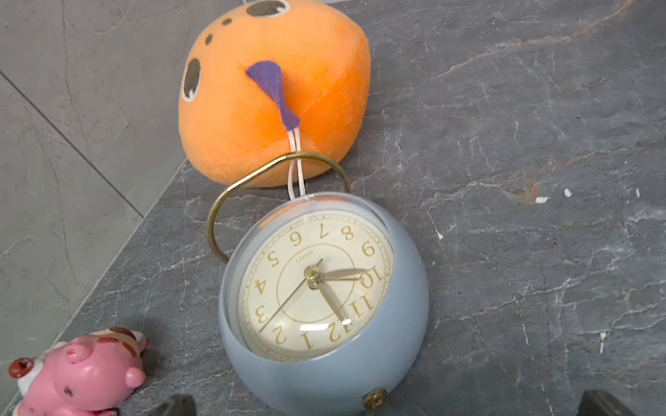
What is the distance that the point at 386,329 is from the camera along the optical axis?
13.9 centimetres

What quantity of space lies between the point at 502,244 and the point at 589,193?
0.180 ft

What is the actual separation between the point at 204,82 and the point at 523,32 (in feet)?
0.817

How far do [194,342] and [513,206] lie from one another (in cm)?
18.4

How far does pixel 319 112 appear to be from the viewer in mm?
208

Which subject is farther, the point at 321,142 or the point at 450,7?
the point at 450,7

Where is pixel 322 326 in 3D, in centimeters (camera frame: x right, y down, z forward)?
(-0.3, 4.1, 14.8)

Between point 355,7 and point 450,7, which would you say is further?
point 355,7

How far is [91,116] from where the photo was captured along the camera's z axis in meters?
0.348

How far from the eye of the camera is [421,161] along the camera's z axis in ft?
0.814

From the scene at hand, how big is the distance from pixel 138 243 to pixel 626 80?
342 millimetres

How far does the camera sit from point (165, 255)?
271mm

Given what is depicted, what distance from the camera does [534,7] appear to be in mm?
318

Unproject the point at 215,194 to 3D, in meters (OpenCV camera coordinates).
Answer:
(-0.082, -0.010, 0.296)

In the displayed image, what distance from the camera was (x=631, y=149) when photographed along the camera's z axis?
198 mm

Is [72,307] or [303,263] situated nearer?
[303,263]

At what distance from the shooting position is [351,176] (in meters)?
0.262
